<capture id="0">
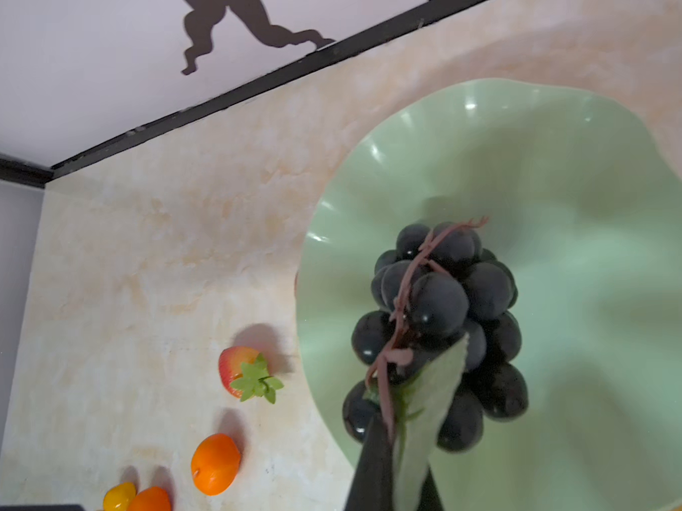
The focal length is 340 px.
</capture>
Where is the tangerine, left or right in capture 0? Left.
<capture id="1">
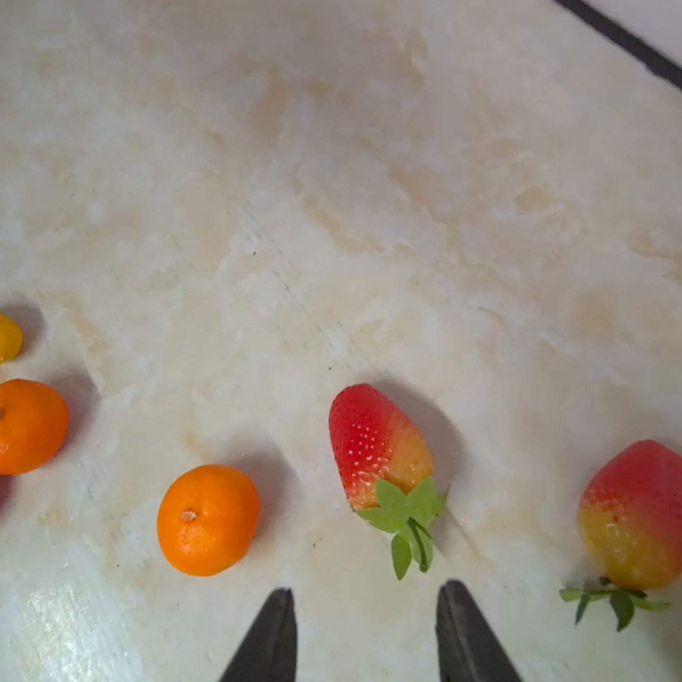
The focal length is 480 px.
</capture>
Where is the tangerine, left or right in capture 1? Left.
